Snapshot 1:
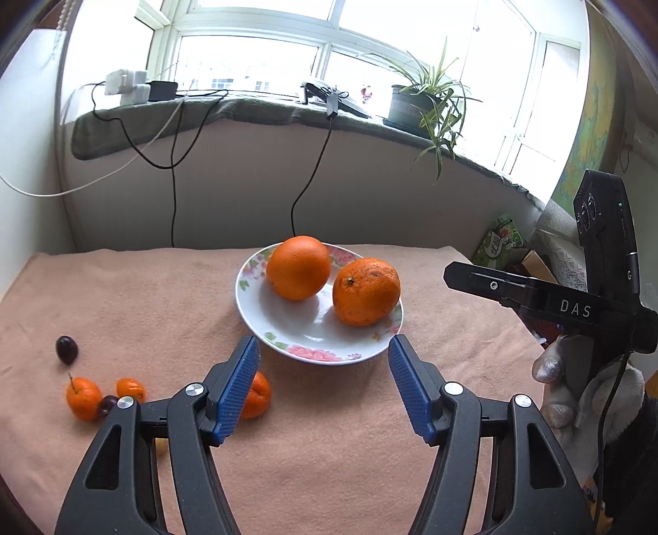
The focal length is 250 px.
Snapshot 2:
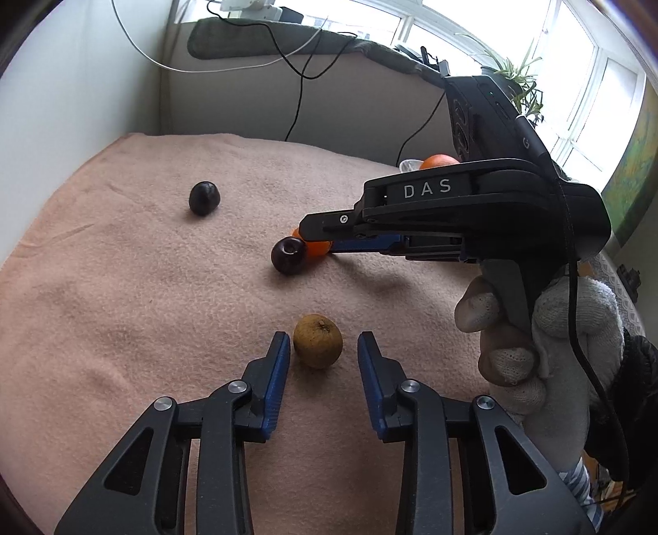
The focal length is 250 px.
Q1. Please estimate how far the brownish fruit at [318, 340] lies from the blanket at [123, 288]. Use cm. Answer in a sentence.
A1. It comes to 12.4cm.

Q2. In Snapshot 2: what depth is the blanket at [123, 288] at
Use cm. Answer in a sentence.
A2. I'd say 12.1cm.

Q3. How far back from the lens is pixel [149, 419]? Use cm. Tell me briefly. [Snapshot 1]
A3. About 5.9cm from the camera.

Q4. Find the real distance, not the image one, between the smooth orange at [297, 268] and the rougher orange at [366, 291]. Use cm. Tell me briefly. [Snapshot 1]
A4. Looks like 6.9cm.

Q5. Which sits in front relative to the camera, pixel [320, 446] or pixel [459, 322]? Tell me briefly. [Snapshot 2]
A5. Pixel [320, 446], I think.

